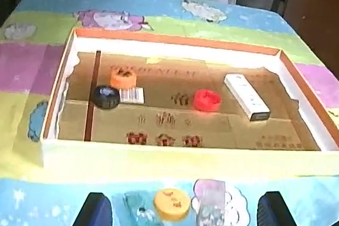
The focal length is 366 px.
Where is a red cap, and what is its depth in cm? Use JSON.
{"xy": [208, 100], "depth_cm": 41.0}
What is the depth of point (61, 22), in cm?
55.2
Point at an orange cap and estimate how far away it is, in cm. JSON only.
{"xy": [123, 79], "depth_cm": 40.5}
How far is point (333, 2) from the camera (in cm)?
101.7
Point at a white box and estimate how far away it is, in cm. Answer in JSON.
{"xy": [247, 96], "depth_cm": 42.8}
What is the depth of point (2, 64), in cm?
41.5
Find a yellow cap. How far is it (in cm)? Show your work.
Position in the image: (171, 204)
Edges: (153, 203), (191, 206)
Size in the image = sqrt((191 - 153)^2 + (206 - 203)^2) = 38 px
Physical size ≈ 3.0 cm
Depth = focal length * physical size / size in the image = 366 * 3.0 / 38 = 28.9 cm
